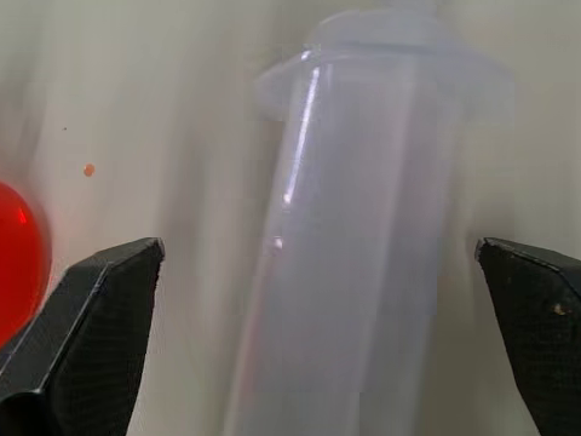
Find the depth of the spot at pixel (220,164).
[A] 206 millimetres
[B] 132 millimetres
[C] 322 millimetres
B
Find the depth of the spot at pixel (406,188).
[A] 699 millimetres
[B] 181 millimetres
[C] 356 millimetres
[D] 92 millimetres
D
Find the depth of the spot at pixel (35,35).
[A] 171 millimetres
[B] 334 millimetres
A
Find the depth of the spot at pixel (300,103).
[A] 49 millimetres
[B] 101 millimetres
B
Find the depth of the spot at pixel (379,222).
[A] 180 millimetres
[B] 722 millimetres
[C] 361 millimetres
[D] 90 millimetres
D
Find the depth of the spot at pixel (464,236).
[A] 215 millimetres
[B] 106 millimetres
B
